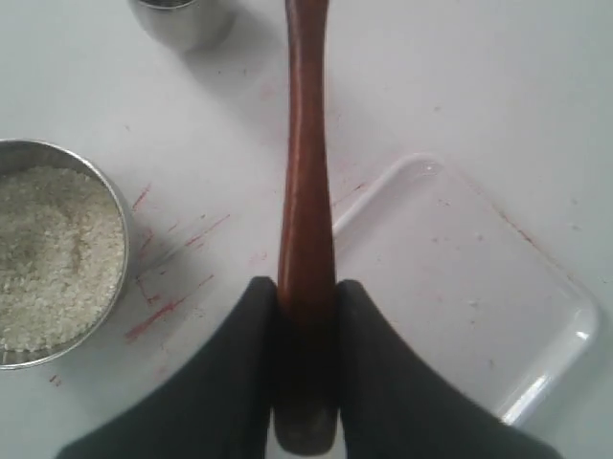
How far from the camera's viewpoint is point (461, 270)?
0.36m

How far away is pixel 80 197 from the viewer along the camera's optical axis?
12.49 inches

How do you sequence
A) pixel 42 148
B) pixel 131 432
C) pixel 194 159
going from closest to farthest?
pixel 131 432 → pixel 42 148 → pixel 194 159

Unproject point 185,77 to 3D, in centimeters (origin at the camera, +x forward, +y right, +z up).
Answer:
(37.6, -9.5, 10.4)

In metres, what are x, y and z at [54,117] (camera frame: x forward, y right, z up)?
(0.371, -0.195, 0.071)

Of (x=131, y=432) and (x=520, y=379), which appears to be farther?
(x=520, y=379)

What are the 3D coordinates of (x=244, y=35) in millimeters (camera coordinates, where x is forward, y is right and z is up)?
(382, -49, 139)

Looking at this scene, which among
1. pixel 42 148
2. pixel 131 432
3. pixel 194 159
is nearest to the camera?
pixel 131 432

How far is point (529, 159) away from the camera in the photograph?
369 millimetres

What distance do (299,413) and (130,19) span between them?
1.203ft

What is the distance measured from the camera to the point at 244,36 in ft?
1.25

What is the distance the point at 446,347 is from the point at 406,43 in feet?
0.78

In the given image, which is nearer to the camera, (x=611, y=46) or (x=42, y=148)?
(x=42, y=148)

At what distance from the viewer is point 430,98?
0.38m

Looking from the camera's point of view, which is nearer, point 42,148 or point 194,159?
point 42,148

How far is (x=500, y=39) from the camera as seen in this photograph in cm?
38.3

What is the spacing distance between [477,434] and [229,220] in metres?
0.31

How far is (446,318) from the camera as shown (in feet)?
1.15

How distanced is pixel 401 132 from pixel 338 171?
0.06 m

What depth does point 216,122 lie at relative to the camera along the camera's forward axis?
0.37 metres

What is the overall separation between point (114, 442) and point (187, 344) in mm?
302

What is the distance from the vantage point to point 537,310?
0.35 m

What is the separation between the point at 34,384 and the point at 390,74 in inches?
13.95
